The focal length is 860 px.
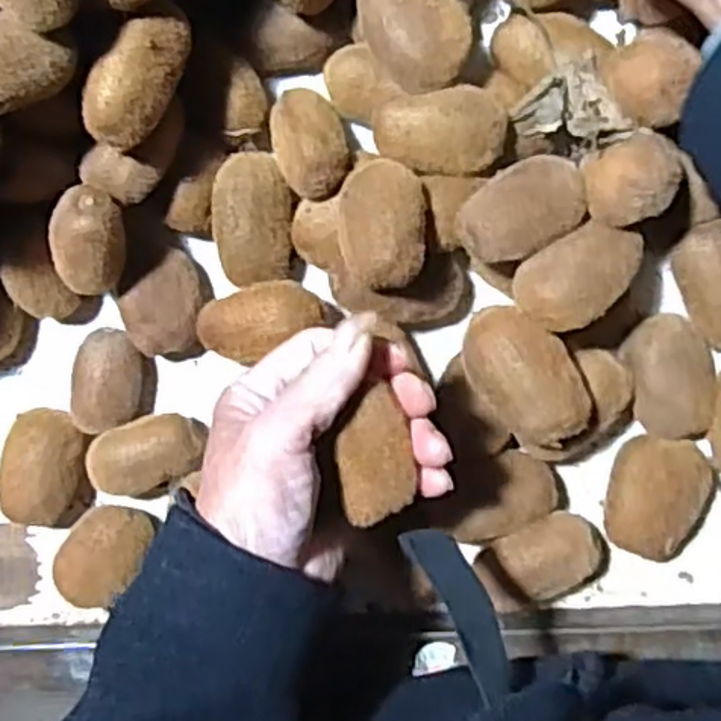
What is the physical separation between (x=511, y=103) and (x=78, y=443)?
0.302 m

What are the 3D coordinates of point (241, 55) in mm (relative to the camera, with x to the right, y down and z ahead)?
(-66, -166, 447)

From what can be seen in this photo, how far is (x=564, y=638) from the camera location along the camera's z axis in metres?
0.490

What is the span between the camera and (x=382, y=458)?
0.373 m

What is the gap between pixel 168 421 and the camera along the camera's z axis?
0.481 metres

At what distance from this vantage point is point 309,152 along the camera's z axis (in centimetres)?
43.2

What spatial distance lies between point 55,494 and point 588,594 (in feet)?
1.009

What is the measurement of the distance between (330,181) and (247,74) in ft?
0.247

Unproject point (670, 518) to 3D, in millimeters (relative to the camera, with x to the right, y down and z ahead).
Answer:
(154, 78, 475)

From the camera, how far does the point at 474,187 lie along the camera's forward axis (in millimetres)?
443

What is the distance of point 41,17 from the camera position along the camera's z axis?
33.7 cm

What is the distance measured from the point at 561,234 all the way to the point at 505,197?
1.29 inches

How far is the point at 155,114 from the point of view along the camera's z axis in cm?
39.4

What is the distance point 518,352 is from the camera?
0.431 meters

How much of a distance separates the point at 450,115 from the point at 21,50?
0.203 meters

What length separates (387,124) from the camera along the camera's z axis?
0.426 meters

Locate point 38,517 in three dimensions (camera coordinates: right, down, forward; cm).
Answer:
(-18.7, 8.9, 48.0)
